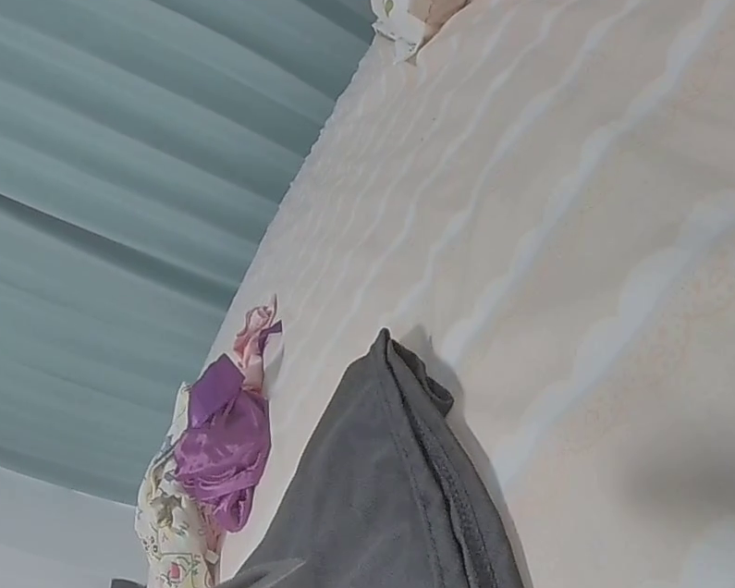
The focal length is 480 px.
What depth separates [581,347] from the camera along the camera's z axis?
0.155m

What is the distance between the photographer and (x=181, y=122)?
1554 mm

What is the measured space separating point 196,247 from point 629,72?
5.870 feet

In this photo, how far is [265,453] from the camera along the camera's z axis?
0.490 metres

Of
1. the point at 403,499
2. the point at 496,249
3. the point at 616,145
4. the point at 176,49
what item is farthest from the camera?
the point at 176,49

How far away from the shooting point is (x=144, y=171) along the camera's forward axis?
163.7cm

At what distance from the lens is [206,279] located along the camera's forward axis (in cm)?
189.5

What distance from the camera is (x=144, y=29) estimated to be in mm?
1379

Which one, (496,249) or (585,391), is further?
(496,249)

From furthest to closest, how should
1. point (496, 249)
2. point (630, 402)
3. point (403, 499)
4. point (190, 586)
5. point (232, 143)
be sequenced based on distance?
point (232, 143), point (190, 586), point (496, 249), point (403, 499), point (630, 402)

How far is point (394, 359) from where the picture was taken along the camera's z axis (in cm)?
24.7

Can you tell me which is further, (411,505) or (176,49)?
(176,49)

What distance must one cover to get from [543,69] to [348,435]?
243 mm

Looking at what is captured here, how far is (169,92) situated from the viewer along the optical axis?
4.914 feet

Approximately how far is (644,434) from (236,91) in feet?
5.339

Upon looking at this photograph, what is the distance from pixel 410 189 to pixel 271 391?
0.996 ft

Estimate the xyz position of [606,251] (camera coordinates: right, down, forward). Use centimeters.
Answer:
(8.6, -1.7, 16.0)

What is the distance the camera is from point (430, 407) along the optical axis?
212mm

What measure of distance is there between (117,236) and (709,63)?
6.357 ft

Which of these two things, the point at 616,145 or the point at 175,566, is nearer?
the point at 616,145

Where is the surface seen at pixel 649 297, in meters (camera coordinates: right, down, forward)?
(0.088, 0.000, 0.134)

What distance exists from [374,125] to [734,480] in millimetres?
603

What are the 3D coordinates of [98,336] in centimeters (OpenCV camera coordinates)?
(-115.3, 16.4, 201.5)
